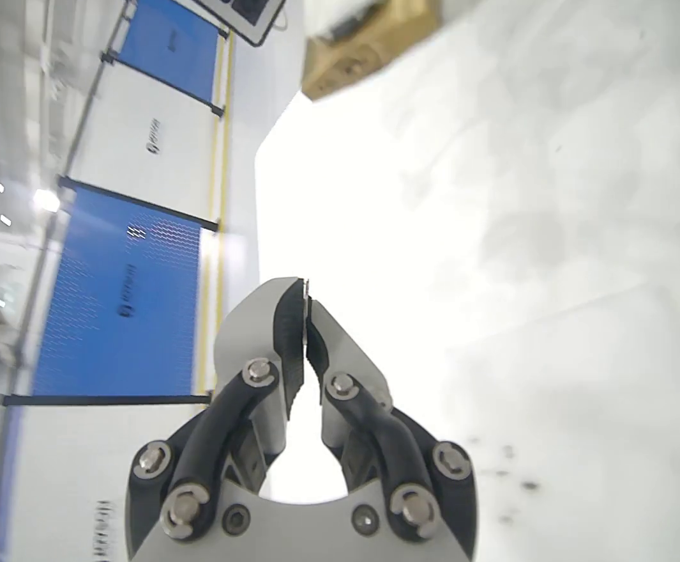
Depth-wise, how much farther is the point at (61, 92) than the point at (571, 330)? Measure in metres. Answer: It's 2.40 m farther away.
Where along the depth axis is the point at (180, 7), counting from the camera? Measure in metres. Answer: About 3.22 m from the camera.
Is the separation between the point at (0, 45) and the camera under 2 m? Answer: no
